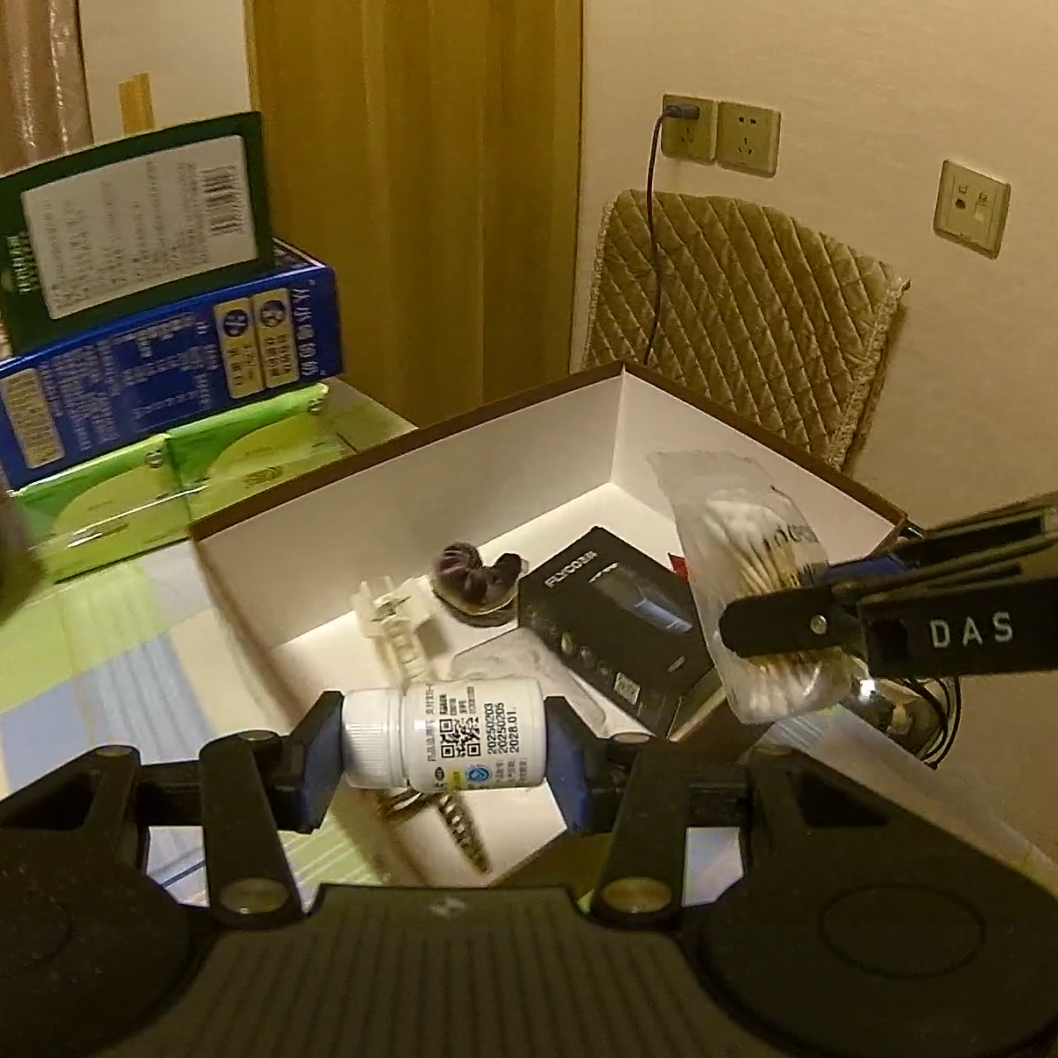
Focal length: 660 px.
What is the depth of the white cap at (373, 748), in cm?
14.5
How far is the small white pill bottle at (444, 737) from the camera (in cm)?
14.9
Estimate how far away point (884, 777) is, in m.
0.30
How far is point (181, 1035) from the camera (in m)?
0.04
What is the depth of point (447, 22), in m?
0.56
